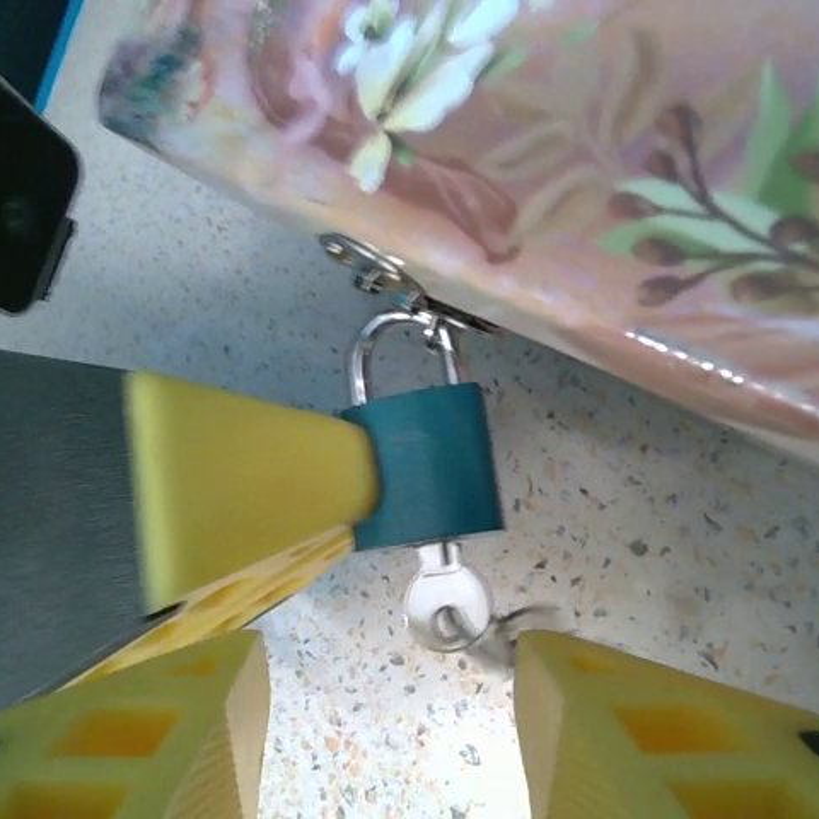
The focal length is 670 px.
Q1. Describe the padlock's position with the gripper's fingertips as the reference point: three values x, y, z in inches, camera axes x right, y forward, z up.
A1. (0.2, 0.5, 1.1)

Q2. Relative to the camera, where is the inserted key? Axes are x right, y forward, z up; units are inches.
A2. (0.4, 4.2, -1.2)

